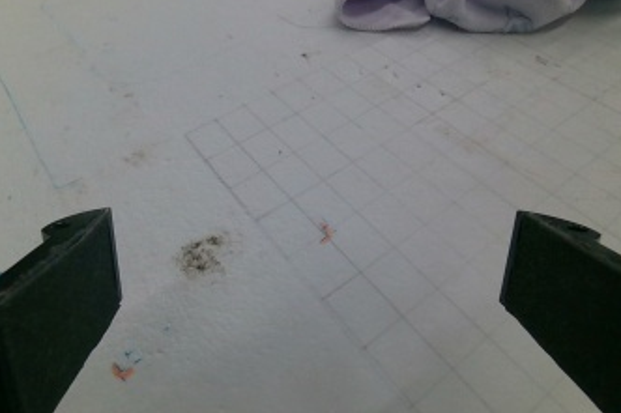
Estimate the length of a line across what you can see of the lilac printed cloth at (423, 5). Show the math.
Real size ≈ 15.8 cm
Endpoints: (337, 5), (578, 5)
Size in the image = 578 − 337 = 241 px
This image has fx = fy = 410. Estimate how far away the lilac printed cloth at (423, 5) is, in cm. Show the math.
Depth = focal length × real size / size in the image = 410 × 15.8 / 241 = 26.9 cm
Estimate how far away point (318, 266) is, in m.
0.17
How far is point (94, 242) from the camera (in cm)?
8.5
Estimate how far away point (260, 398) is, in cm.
14.1
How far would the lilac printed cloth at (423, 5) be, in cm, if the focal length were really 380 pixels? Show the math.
Depth = focal length × real size / size in the image = 380 × 15.8 / 241 = 24.9 cm
